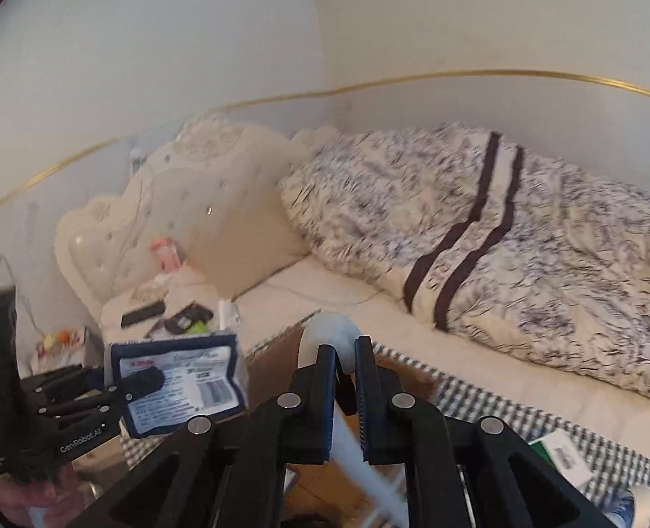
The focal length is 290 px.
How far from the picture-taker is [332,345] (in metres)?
0.12

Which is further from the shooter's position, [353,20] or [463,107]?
[353,20]

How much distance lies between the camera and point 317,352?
0.373 ft

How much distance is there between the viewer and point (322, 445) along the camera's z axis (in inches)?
2.69

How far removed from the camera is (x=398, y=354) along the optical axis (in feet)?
1.69

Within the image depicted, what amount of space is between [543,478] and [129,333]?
936 millimetres

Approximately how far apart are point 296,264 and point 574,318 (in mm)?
783

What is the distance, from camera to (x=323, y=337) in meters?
0.12

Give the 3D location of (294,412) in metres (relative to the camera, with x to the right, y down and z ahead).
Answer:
(-0.009, 0.043, 0.076)

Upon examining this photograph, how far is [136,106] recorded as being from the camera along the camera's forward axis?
93.0 cm

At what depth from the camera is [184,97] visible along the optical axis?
1.06m

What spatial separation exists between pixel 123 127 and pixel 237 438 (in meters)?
1.35

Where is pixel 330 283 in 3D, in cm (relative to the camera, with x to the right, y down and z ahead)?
(1.5, 5.2, 80.1)

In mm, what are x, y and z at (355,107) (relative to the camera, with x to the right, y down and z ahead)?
(161, -889, 1472)

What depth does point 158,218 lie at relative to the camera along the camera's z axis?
1022 mm

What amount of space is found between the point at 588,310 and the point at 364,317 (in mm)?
489

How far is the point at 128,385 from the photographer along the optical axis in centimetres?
15.9

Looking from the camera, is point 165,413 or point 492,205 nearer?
point 165,413

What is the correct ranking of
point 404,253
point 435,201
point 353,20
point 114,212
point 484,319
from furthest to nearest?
point 353,20 → point 114,212 → point 435,201 → point 404,253 → point 484,319

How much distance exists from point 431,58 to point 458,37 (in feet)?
0.58

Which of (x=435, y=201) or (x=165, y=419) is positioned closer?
(x=165, y=419)

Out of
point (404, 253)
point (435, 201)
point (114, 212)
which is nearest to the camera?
point (404, 253)

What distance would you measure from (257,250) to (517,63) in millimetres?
1231
